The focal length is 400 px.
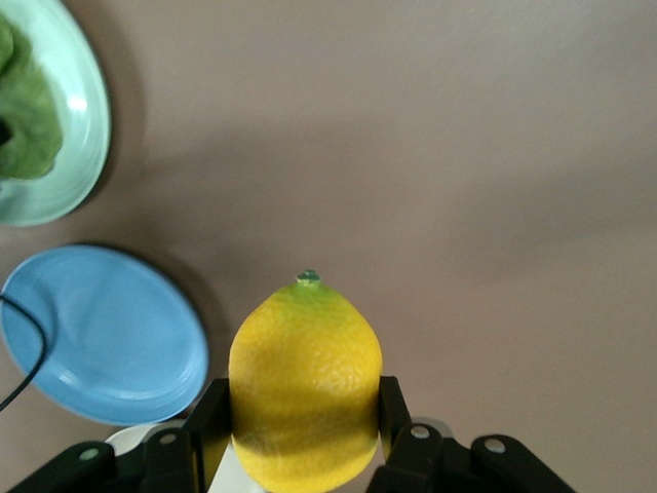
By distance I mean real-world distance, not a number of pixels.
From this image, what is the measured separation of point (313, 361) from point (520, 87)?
0.827 ft

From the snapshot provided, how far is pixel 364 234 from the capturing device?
0.333 metres

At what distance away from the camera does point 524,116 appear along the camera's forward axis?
0.285 meters

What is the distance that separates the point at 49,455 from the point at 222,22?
0.531 meters

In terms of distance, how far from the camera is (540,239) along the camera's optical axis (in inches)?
12.56

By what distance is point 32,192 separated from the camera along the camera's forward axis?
33.0 centimetres

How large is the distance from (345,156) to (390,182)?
4.1 centimetres

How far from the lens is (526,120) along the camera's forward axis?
0.287 metres

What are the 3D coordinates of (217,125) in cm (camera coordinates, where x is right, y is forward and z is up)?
(-8.9, 31.1, 9.6)

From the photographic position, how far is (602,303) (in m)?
0.336

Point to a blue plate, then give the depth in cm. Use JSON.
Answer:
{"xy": [103, 339], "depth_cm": 38.7}

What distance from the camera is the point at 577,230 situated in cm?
31.3

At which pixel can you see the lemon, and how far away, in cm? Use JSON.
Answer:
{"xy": [305, 381], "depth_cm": 13.2}

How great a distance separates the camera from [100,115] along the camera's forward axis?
0.307 m

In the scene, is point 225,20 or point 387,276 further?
point 387,276

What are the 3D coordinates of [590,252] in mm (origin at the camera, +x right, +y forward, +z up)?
(211, 319, -3)

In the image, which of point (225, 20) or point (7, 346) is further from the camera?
point (7, 346)

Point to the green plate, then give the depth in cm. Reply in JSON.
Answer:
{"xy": [71, 124], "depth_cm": 30.5}

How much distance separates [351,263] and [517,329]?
0.161 m
